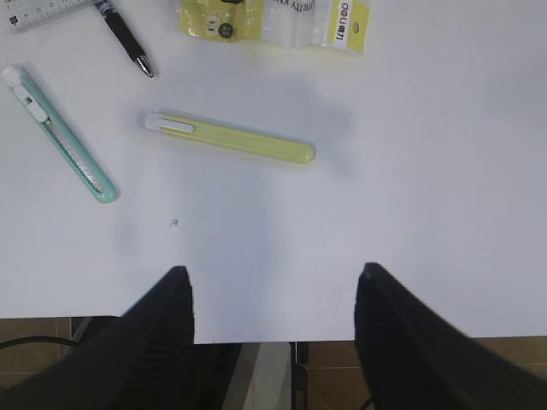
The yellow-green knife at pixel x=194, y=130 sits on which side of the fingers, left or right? Left, I think.
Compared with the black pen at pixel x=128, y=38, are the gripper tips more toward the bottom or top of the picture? The gripper tips are closer to the bottom edge than the black pen at pixel x=128, y=38.
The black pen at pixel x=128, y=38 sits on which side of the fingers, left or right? Left, I think.
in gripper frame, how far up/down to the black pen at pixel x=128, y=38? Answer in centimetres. Move the gripper 4.4 centimetres up.
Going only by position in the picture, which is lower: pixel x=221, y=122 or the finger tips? The finger tips are lower in the picture.
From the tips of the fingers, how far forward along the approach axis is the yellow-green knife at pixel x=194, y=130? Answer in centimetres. Around 20.6 centimetres forward.
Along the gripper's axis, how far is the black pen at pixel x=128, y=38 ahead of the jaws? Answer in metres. Approx. 0.239 metres.
